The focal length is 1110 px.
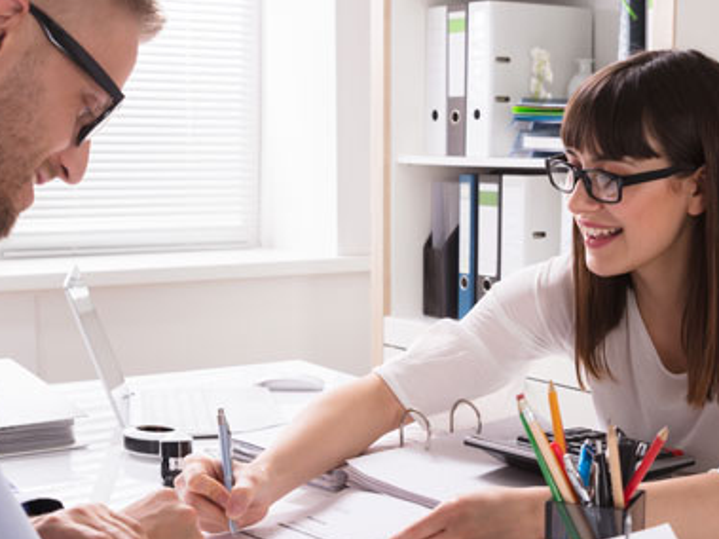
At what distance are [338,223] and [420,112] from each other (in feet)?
2.65

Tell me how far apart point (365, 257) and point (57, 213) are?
99cm

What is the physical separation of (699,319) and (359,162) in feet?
7.20

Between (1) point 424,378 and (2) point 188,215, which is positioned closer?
(1) point 424,378

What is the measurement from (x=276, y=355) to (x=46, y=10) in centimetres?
262

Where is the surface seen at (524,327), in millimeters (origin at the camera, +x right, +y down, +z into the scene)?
(245, 86, 1666)

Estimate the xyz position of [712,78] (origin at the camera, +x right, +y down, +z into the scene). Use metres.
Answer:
(0.46, -0.25, 1.47)

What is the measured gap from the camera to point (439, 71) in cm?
279

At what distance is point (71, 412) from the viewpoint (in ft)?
5.45

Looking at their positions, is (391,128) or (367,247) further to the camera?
(367,247)

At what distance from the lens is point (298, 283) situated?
3.55 m

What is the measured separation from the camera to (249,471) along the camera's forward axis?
1.31 metres

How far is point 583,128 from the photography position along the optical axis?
1.51m

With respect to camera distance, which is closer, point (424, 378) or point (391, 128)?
point (424, 378)

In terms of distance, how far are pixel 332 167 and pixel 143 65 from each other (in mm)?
703

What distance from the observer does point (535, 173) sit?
268cm

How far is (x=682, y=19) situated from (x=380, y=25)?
888mm

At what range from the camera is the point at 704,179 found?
4.87ft

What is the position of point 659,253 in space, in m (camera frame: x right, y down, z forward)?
(0.41, -0.02, 1.54)

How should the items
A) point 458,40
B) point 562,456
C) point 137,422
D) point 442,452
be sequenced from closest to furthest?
point 562,456 → point 442,452 → point 137,422 → point 458,40

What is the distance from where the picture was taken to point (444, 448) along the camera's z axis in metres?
1.52

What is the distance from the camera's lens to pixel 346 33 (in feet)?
11.5

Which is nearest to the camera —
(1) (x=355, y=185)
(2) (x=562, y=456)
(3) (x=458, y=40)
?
(2) (x=562, y=456)
